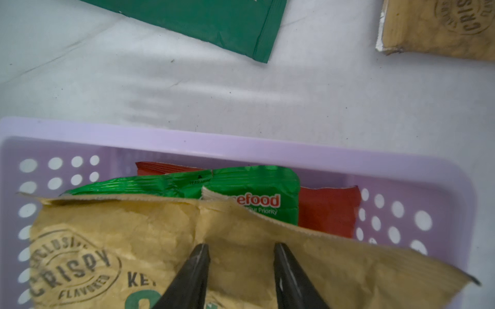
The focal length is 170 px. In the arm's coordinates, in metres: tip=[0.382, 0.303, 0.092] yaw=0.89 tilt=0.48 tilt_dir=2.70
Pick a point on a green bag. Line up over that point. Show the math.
Green bag: pixel (254, 184)
Spot straight below the gripper: (251, 211)
Offset right in the picture ≈ 0.005 m
Offset up in the picture ≈ 0.032 m
Picture right, in the arm's axes = (cos(yaw), sin(yaw)) = (cos(0.89), sin(0.89)) = (0.629, 0.777)
Picture up, in the arm's axes = (-sin(yaw), cos(yaw)) = (-0.777, 0.629)
Move = offset right × picture right + offset up × picture up = 0.005 × (0.629, 0.777) + 0.032 × (-0.777, 0.629) = (-0.022, 0.024) m
Goal = tip + move = (0.382, 0.303) + (-0.022, 0.024) = (0.360, 0.327) m
Length of the move = √((-0.022)² + 0.024²) = 0.033 m
Lined up already (within 0.02 m)? 0.033 ≥ 0.02, so no
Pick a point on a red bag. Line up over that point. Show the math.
Red bag: pixel (326, 211)
Spot straight below the gripper: (251, 211)
Offset right in the picture ≈ 0.061 m
Offset up in the picture ≈ 0.009 m
Picture right, in the arm's axes = (cos(yaw), sin(yaw)) = (cos(0.89), sin(0.89)) = (0.629, 0.777)
Picture up, in the arm's axes = (-sin(yaw), cos(yaw)) = (-0.777, 0.629)
Move = offset right × picture right + offset up × picture up = 0.061 × (0.629, 0.777) + 0.009 × (-0.777, 0.629) = (0.031, 0.053) m
Goal = tip + move = (0.382, 0.303) + (0.031, 0.053) = (0.413, 0.356) m
Length of the move = √(0.031² + 0.053²) = 0.061 m
Lined up already (within 0.02 m)? 0.061 ≥ 0.02, so no
